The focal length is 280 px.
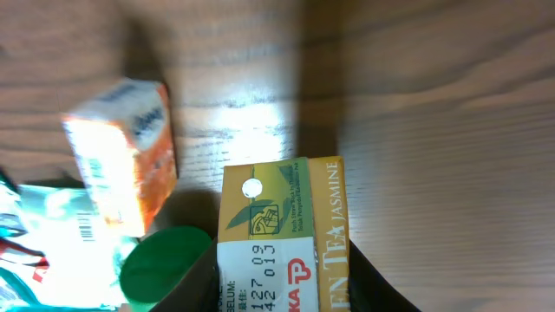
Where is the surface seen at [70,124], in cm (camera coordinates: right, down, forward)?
(-9.0, -1.3, 12.2)

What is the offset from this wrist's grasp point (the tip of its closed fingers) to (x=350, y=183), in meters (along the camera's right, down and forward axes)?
(0.051, -0.016, 0.093)

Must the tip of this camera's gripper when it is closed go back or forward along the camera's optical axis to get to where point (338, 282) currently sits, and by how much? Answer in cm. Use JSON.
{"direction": "back", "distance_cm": 2.7}

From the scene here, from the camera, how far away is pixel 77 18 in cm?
14.9

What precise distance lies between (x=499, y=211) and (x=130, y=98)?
0.239 meters

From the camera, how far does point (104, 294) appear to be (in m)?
0.240

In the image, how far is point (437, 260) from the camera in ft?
0.716

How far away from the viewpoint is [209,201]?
0.689ft

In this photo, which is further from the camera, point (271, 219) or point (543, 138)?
point (543, 138)

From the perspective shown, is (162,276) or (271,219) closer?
(271,219)

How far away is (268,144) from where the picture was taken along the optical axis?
0.178 metres

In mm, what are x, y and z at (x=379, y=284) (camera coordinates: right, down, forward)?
(23, 28, 61)

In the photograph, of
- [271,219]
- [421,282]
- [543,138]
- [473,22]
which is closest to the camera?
[271,219]

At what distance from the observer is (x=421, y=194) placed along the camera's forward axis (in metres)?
0.186

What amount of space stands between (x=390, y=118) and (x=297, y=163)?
103 millimetres

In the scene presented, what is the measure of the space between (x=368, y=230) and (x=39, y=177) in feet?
0.833

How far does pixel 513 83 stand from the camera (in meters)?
0.144

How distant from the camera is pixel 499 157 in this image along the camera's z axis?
0.545 ft

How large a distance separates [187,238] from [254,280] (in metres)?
0.159

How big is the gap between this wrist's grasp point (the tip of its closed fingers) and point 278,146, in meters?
0.093

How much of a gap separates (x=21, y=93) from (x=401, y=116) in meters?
0.235

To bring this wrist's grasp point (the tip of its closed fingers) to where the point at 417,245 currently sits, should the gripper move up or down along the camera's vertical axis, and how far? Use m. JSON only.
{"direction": "down", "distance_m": 0.034}

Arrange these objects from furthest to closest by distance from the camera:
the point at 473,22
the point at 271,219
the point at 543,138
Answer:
the point at 543,138 → the point at 473,22 → the point at 271,219

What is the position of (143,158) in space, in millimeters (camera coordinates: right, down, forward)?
(-68, 2, 145)

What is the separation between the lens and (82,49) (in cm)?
15.8

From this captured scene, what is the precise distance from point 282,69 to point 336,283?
116 millimetres
